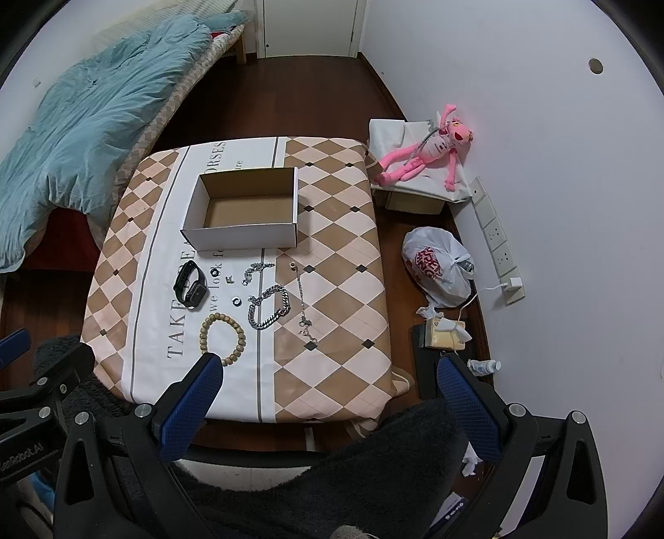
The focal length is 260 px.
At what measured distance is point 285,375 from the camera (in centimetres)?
34.3

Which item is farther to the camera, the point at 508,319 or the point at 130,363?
the point at 508,319

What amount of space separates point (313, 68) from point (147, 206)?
198.9 centimetres

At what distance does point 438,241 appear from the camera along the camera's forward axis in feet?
2.688

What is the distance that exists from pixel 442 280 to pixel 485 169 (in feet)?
1.357

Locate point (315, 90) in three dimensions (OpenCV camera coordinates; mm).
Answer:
(-96, -1309, 1387)

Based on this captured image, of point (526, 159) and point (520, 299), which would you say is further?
point (520, 299)

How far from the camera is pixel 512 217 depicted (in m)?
0.604

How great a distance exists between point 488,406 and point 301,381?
0.307 m

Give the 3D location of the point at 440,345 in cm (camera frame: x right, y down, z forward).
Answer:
(35.2, 20.1, 74.7)

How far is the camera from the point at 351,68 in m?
1.619

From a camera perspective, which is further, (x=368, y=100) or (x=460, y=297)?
(x=368, y=100)

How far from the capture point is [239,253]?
406mm

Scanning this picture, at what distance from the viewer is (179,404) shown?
0.068 m

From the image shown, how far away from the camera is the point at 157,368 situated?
0.321 meters

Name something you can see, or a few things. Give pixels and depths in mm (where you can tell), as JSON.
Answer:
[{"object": "thin chain", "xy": [302, 303]}, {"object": "power strip", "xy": [498, 241], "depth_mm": 681}, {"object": "pink plush toy", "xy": [432, 154], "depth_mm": 815}, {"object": "wooden bead bracelet", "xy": [223, 338]}, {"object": "table", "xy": [340, 257], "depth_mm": 418}, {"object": "open white cardboard box", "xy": [245, 212], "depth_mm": 435}]

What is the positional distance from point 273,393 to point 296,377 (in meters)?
0.041

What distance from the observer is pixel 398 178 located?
81.4 centimetres
